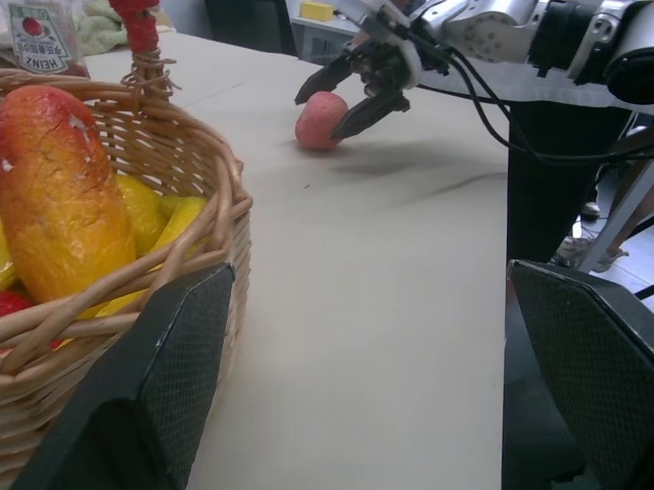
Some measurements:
[request] Taking depth into account, what's the distance between the spot at pixel <311, 392> and the spot at pixel <145, 153> (inches)? Reply in plain English.
[reply] The vector from the spot at pixel <311, 392> to the spot at pixel <145, 153> has a length of 6.1 inches.
[request] Let me know the depth of the spot at pixel <486, 46>. (Unit: inches) Reply in plain English.
[reply] The depth at the spot at pixel <486, 46> is 14.1 inches.
[request] Quick one: depth of the spot at pixel <11, 285> (inches)? Reply in plain English.
[reply] Looking through the camera, the spot at pixel <11, 285> is about 6.3 inches away.
